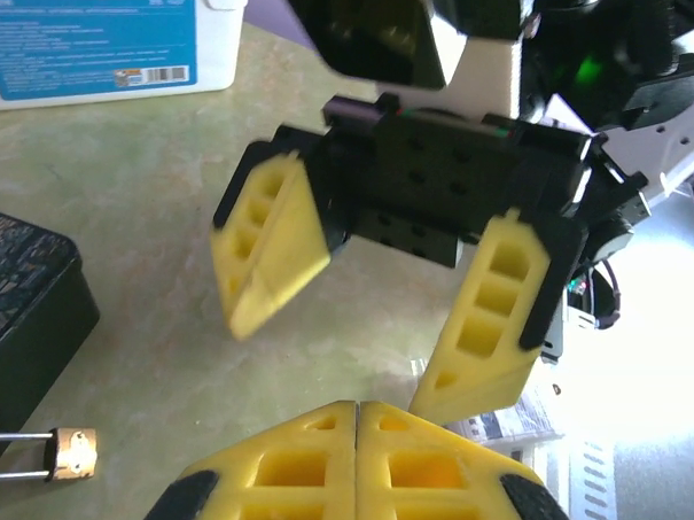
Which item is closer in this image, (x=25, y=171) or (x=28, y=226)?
(x=28, y=226)

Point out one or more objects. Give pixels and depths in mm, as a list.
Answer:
- blue label (93, 38): 413 mm
- barcode (139, 76): 464 mm
- white storage box (223, 38): 471 mm

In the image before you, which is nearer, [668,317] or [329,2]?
[329,2]

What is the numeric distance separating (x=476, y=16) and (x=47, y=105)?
0.485 metres

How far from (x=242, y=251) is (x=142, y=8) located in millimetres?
369

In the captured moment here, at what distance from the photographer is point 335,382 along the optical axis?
14.08 inches

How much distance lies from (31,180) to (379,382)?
354mm

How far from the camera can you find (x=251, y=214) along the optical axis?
6.35 inches

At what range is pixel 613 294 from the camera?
1.554 ft

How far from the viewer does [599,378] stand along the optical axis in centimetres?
42.1

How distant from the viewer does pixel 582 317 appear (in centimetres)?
45.9

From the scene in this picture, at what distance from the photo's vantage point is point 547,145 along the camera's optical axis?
143 millimetres

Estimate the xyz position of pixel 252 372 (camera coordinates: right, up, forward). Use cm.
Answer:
(-7.2, -8.6, 34.8)

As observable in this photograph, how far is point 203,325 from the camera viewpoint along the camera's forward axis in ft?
1.184

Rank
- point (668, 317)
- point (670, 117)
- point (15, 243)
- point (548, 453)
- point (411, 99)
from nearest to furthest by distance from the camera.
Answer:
point (411, 99) → point (670, 117) → point (15, 243) → point (548, 453) → point (668, 317)

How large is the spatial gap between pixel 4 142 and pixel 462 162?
455mm

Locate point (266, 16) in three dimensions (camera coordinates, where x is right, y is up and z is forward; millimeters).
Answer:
(-123, 373, 684)

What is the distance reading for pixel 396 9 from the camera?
10.7cm
